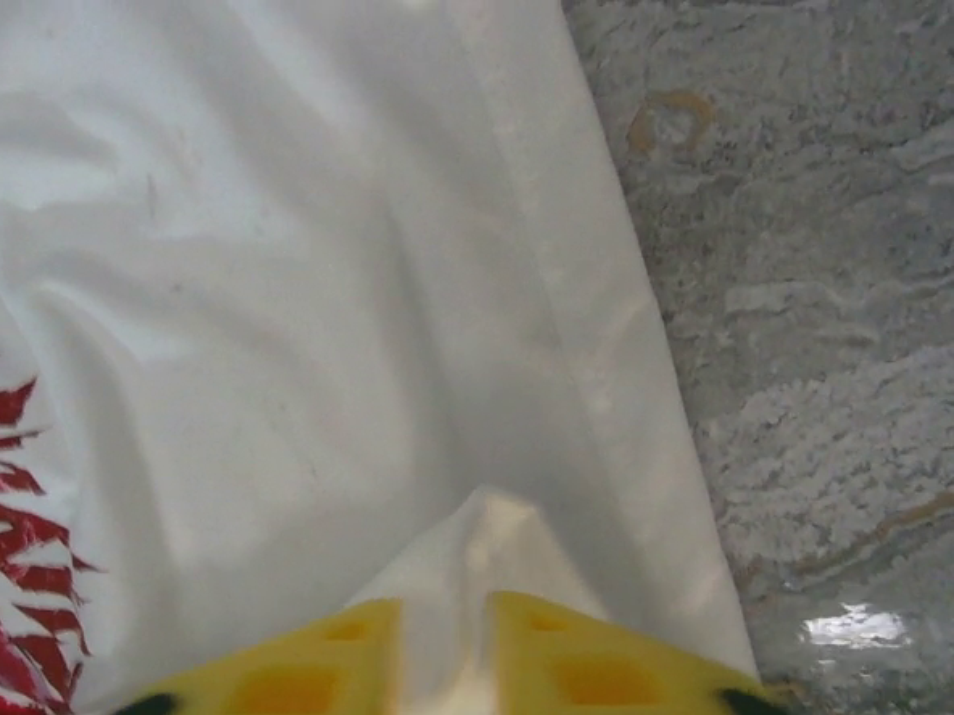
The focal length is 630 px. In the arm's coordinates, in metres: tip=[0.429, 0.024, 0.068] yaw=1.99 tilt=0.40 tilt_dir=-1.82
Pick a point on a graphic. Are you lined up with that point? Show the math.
Graphic: pixel (4, 635)
Going straight down, the gripper lands at: (516, 504)
Error right in the image ≈ -0.175 m
Error up in the image ≈ -0.066 m
Image right, in the arm's axes = (cos(yaw), sin(yaw)) = (cos(1.99), sin(1.99)) = (-0.407, 0.913)
Image up, in the arm's axes = (-sin(yaw), cos(yaw)) = (-0.913, -0.407)
Move = error right * image right + error up * image up = -0.175 * (-0.407, 0.913) + (-0.066) * (-0.913, -0.407) = (0.131, -0.133) m
Goal = tip + move = (0.429, 0.024) + (0.131, -0.133) = (0.560, -0.109) m
Length of the move = sqrt(0.131^2 + (-0.133)^2) = 0.187 m
Lined up (within 0.02 m)? 0.187 >= 0.02, so no
